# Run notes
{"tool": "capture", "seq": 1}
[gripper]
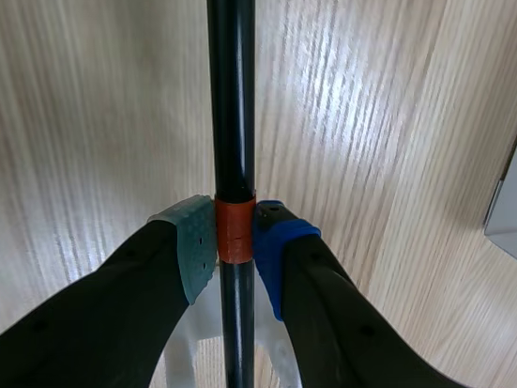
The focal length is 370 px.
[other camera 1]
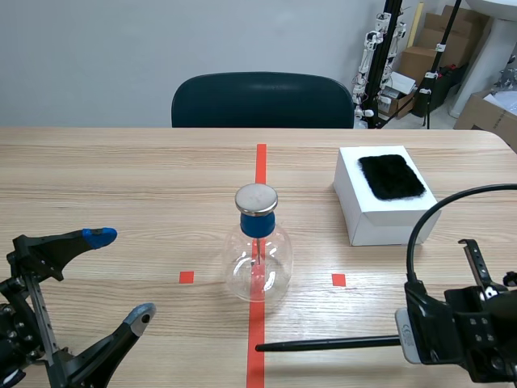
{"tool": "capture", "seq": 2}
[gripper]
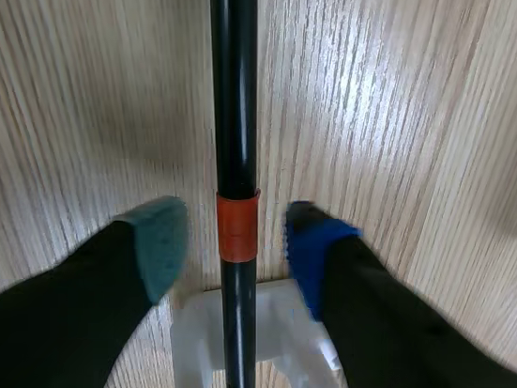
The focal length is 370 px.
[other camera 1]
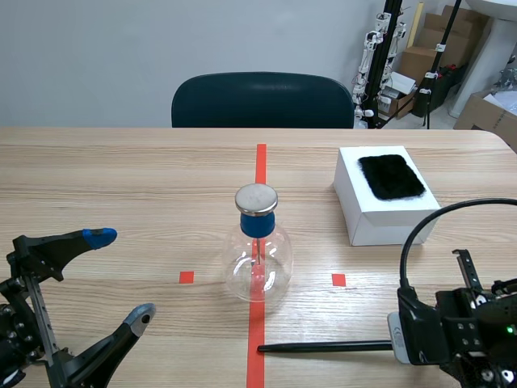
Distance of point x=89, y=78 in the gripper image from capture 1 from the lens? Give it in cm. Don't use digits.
twelve centimetres
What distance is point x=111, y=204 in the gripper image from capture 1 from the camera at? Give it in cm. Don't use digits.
fifteen centimetres
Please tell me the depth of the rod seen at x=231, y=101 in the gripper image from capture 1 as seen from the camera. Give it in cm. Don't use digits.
nine centimetres
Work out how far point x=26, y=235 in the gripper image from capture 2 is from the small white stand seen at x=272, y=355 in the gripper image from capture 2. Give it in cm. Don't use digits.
ten centimetres
